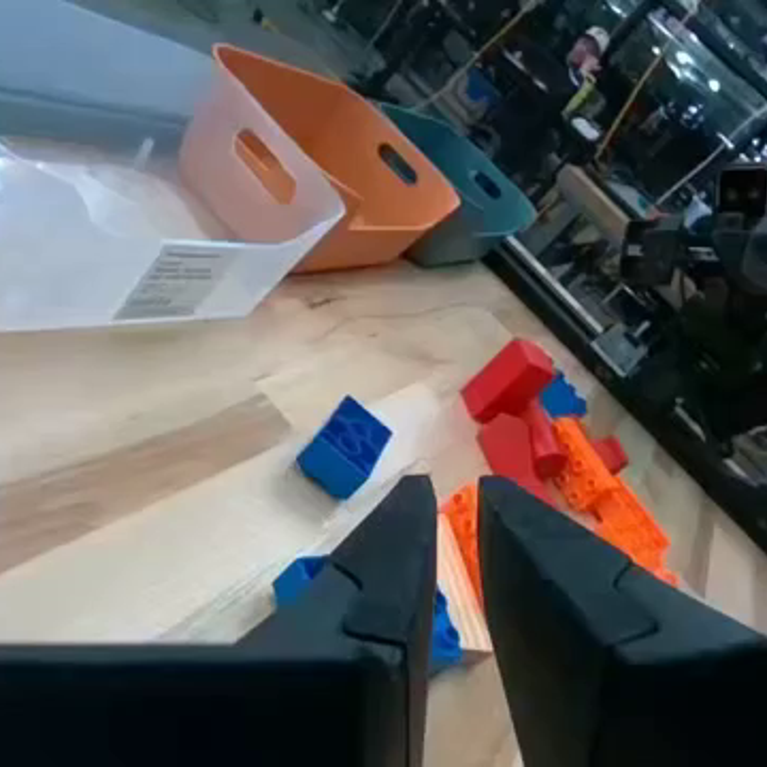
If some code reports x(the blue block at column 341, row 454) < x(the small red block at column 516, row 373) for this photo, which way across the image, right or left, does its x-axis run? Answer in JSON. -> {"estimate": "right"}
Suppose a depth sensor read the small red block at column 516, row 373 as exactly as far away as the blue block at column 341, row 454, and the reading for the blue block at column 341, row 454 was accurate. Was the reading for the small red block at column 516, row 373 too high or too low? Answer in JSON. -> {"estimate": "too low"}
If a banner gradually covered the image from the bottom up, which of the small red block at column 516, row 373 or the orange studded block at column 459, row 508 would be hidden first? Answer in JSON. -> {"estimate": "the orange studded block"}
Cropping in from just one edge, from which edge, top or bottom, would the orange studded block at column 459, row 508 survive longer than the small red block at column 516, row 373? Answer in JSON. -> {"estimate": "top"}
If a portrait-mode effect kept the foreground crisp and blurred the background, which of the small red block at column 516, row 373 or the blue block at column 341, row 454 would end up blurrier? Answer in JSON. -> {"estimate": "the small red block"}
